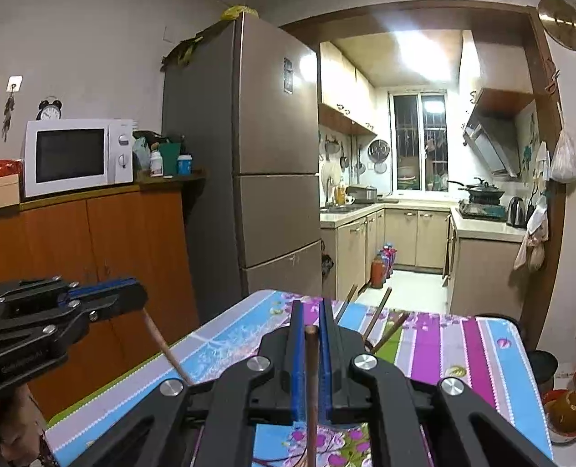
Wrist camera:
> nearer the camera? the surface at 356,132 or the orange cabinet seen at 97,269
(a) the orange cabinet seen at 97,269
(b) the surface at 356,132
(a) the orange cabinet seen at 97,269
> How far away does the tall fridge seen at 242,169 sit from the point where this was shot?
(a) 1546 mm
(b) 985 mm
(b) 985 mm
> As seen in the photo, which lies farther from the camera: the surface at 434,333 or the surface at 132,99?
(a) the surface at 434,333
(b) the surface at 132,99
(b) the surface at 132,99
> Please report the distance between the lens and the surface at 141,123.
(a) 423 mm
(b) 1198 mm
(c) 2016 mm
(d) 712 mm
(b) 1198 mm
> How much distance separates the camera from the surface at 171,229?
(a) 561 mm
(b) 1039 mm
(b) 1039 mm
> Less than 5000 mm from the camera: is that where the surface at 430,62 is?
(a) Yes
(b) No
(a) Yes
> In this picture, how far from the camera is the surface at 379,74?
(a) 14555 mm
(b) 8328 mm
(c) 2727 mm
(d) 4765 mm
(c) 2727 mm
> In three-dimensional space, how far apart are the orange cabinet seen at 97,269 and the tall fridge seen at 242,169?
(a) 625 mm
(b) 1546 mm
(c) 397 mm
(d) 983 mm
(a) 625 mm
